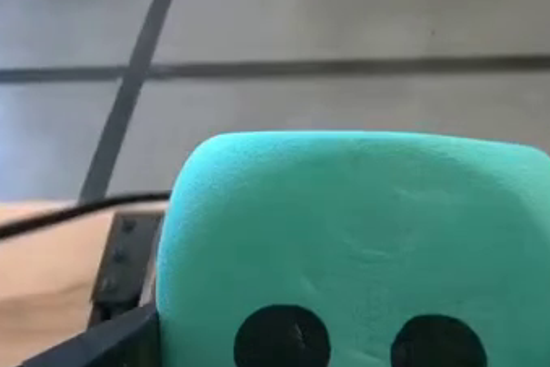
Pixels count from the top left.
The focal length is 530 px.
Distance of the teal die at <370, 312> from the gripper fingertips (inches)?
0.8 in
